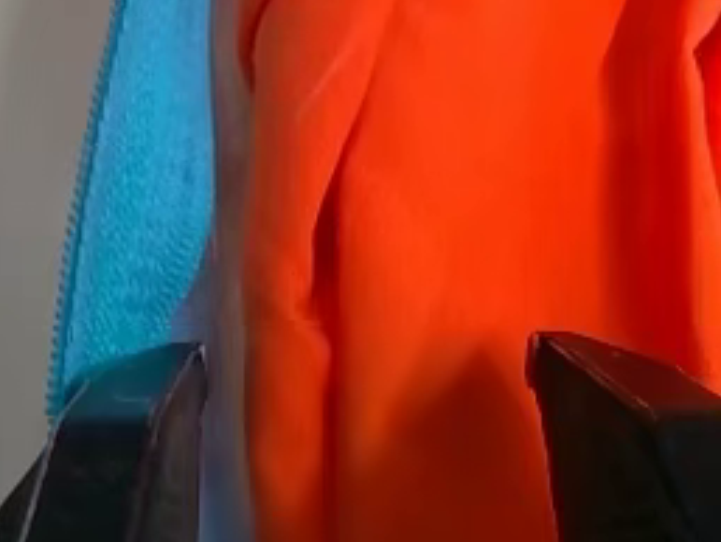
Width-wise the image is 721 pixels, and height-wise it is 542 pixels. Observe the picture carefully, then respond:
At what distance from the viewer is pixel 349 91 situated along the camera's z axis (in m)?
0.107

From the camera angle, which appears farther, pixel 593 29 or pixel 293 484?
pixel 593 29

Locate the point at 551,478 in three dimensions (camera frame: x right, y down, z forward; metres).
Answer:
(0.016, 0.017, 0.094)

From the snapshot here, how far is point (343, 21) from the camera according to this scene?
107mm

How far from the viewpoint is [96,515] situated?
0.068 m

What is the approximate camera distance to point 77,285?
0.309 feet

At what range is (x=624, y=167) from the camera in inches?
5.04

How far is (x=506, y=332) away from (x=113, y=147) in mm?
42

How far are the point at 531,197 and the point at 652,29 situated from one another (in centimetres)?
3.1

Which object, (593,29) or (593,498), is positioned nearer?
(593,498)

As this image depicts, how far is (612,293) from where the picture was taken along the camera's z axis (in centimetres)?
12.1

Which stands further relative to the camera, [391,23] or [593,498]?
[391,23]

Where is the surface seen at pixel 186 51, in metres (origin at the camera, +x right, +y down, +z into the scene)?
(-0.016, -0.020, 0.103)

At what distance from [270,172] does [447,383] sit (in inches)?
1.00

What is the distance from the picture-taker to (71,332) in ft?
0.303

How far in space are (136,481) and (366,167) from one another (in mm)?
48

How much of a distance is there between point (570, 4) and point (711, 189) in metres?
0.028

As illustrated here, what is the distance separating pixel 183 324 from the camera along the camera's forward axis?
0.319 ft

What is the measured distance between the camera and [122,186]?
0.097 metres

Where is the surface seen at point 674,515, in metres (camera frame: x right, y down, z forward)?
(0.019, 0.015, 0.070)
